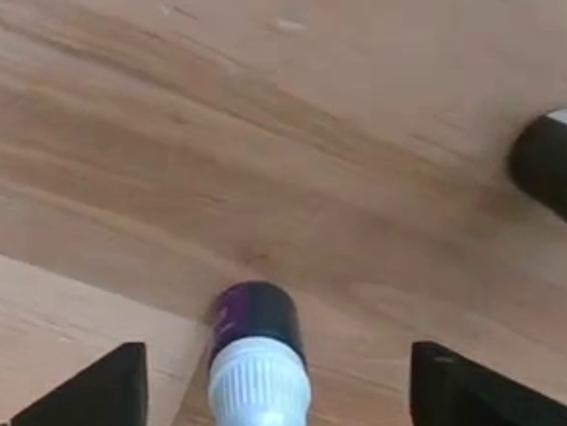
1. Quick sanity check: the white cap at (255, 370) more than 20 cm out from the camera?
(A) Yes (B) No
B
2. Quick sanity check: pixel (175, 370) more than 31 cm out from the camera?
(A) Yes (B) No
B
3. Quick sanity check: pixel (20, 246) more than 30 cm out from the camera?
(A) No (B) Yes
A
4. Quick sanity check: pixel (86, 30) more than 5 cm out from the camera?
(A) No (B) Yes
B
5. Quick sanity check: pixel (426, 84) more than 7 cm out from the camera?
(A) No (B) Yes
B
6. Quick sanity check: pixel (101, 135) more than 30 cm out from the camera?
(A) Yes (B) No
B
